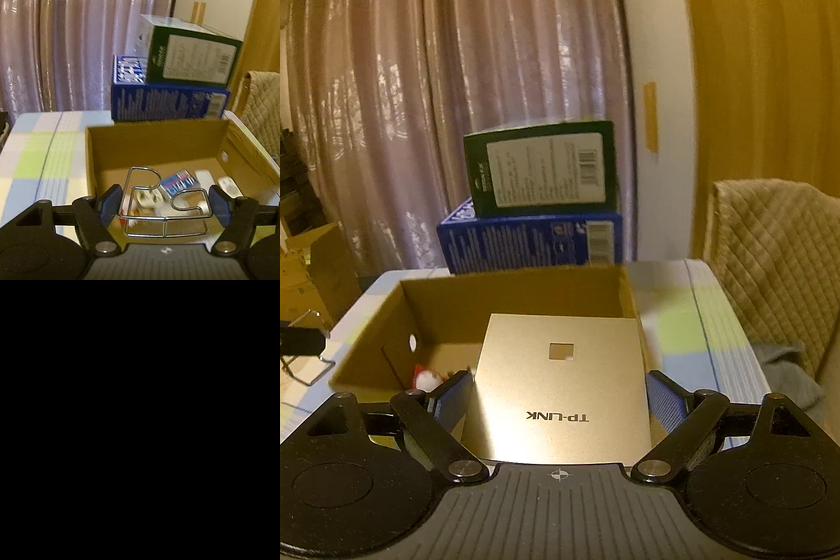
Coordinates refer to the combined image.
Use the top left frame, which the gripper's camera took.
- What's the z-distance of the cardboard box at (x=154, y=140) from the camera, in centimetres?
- 44.0 centimetres
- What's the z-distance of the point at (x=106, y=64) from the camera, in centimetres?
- 136.1 centimetres
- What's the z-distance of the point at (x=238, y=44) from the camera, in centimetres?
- 37.3 centimetres
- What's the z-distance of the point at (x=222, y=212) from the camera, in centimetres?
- 10.9 centimetres
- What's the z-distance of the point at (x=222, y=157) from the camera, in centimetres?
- 50.2 centimetres
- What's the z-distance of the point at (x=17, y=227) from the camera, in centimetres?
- 6.6 centimetres
